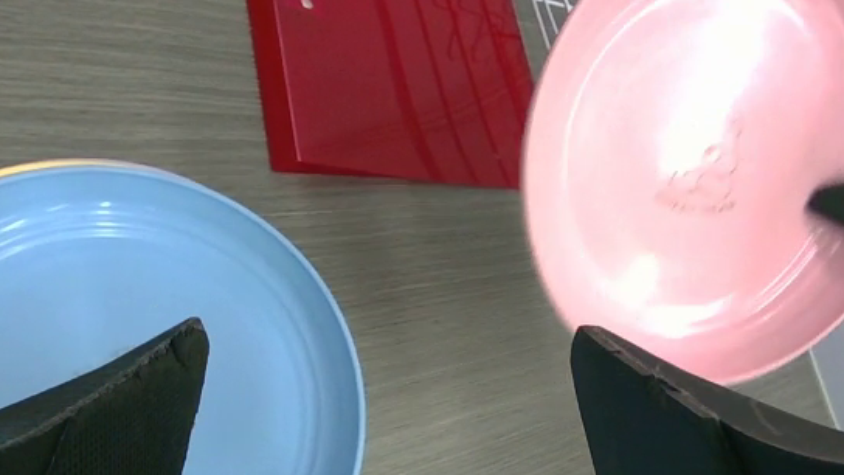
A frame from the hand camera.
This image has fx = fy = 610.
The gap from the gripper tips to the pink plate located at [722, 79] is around 20.4 cm.
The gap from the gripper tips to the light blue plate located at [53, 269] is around 17.9 cm.
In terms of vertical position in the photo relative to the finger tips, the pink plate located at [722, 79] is further up.
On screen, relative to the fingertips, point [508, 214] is higher.
